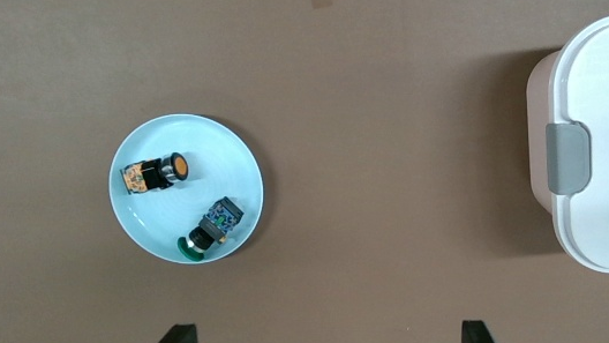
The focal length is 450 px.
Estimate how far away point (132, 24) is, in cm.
52.2
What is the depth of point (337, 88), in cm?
53.6
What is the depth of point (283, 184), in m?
0.56
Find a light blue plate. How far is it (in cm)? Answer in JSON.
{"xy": [223, 166], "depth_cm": 54.9}
